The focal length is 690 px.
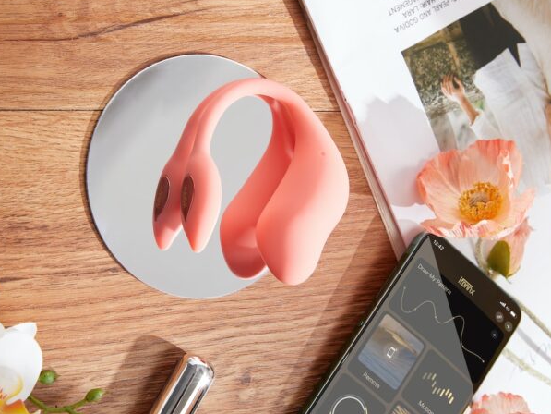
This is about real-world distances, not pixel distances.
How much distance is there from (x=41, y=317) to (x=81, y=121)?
12 cm

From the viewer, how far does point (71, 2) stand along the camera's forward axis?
42cm

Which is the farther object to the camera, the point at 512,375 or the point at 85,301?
the point at 512,375

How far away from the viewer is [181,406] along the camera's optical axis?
42 cm

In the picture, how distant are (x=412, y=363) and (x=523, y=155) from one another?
170mm

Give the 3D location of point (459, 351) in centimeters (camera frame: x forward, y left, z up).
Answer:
(48, -13, -10)

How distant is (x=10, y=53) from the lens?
0.41 metres

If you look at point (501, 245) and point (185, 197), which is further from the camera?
point (501, 245)

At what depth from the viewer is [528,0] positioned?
1.63 feet

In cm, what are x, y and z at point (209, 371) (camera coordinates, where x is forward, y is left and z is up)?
(43, 4, -10)

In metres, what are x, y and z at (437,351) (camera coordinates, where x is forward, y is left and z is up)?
(0.48, -0.11, -0.10)

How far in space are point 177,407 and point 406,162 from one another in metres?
0.23

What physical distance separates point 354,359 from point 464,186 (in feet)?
0.45

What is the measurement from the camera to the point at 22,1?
408 mm

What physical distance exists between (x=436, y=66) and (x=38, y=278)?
0.99ft

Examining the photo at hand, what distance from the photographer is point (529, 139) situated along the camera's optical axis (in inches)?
19.8

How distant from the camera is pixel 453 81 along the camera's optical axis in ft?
1.61

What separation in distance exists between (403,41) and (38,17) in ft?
0.79

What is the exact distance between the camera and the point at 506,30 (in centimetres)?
49

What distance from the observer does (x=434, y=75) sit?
49 centimetres

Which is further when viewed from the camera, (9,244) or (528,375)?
(528,375)
